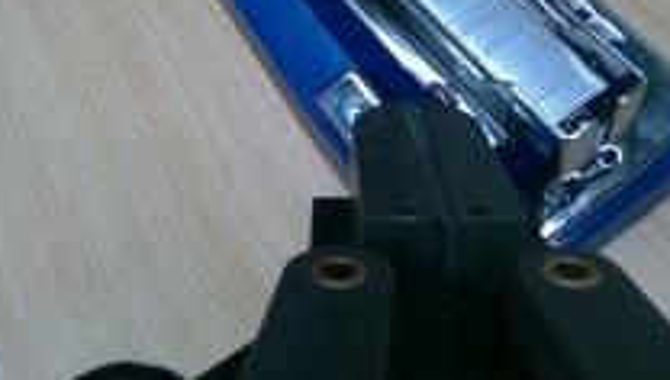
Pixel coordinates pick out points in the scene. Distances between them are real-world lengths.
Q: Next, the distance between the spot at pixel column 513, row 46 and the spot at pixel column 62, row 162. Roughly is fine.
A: 10 centimetres.
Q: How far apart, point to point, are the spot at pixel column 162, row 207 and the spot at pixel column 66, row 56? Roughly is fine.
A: 5 centimetres.
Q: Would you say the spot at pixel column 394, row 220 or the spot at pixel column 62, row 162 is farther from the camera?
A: The spot at pixel column 62, row 162.
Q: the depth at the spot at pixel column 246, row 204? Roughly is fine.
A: 14 centimetres.
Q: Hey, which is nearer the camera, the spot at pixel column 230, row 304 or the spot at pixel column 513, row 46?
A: The spot at pixel column 513, row 46.
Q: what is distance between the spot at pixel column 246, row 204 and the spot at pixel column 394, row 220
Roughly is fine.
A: 7 centimetres.
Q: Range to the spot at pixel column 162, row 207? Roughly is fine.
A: 14 centimetres.
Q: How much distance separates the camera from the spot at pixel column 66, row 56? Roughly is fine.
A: 16 centimetres.
